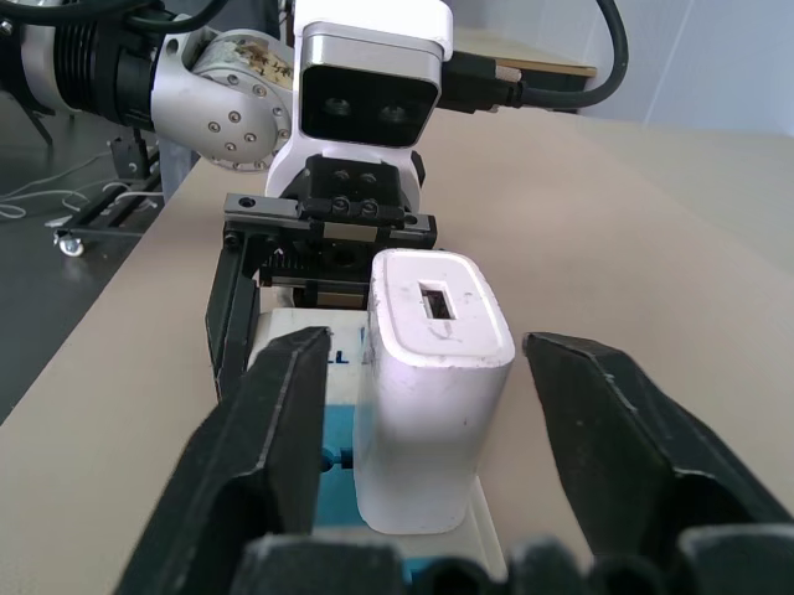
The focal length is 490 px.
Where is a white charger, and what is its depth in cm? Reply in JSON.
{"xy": [428, 386], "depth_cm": 8.3}
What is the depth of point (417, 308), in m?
0.094
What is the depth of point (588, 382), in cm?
8.0
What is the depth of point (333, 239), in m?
0.170
